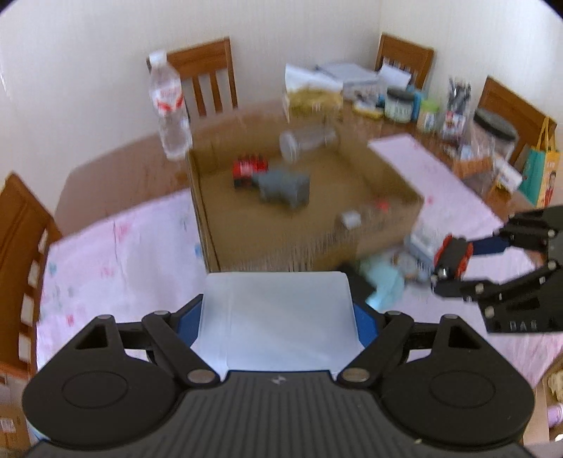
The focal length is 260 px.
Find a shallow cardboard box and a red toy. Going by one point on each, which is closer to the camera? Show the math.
Shallow cardboard box: at (245, 233), depth ≈ 33.2 cm
Red toy: at (247, 166), depth ≈ 37.6 cm
Comparison: 33.2 < 37.6
Closer: shallow cardboard box
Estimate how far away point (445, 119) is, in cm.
46.8
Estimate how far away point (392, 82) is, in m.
1.14
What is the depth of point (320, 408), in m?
0.05
